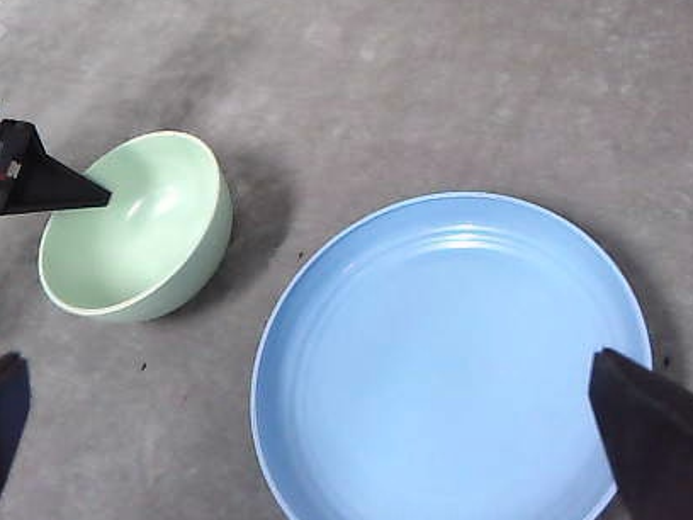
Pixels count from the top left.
How far ahead of the fingertips, along the gripper's axis, is the plate at (444, 381)? Reply in plain English. Moving straight along its axis, the tool tip reaches the level of the plate at (444, 381) after 22.6 cm.
What's the camera's distance to the bowl at (135, 225)? Reply in plain English. Looking through the camera, the bowl at (135, 225) is about 54.5 cm away.
how much do i slide the jaws over and up or down so they're lined up on the plate at (444, 381)
Reply in plain English. To aim the arm at the plate at (444, 381), jog it 6.9 cm right and 16.0 cm down.
Is the bowl at (135, 225) right of the gripper or left of it? Reply in plain English. To center on the bowl at (135, 225), the arm must translate left.
